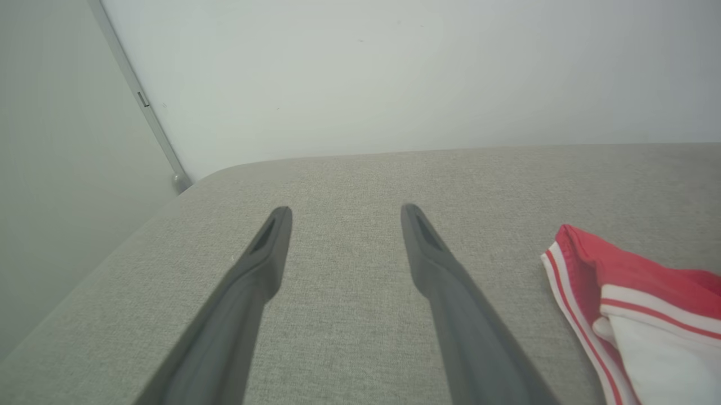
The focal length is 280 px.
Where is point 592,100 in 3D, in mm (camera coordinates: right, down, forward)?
(461, -185, 537)

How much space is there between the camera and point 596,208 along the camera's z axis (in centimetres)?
27.0

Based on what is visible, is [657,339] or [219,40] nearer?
[657,339]

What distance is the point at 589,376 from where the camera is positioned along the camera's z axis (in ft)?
0.520

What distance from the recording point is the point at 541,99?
550 millimetres

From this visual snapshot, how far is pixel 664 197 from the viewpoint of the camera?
0.272m

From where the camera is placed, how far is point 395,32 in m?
0.524

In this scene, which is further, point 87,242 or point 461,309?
point 87,242

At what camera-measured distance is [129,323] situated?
0.230 metres

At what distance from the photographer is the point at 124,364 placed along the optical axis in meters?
0.198

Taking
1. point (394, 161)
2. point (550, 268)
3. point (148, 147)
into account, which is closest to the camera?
point (550, 268)

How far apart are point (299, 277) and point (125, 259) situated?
0.235 metres

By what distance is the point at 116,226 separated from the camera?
1.971ft

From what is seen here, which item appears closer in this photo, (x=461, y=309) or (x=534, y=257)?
(x=461, y=309)

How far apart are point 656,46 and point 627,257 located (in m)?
0.571

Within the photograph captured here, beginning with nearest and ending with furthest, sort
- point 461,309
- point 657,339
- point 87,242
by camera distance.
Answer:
point 461,309
point 657,339
point 87,242

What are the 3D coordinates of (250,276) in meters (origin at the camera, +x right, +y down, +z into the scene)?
(-0.031, 0.024, 0.076)

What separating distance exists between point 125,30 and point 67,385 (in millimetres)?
719

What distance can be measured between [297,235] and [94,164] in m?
0.573

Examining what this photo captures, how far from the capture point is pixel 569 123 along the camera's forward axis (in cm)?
56.6

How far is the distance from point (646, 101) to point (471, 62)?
360 mm

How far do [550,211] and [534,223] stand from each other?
28 mm

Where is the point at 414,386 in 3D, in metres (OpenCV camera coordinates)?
(0.032, 0.121, 0.168)
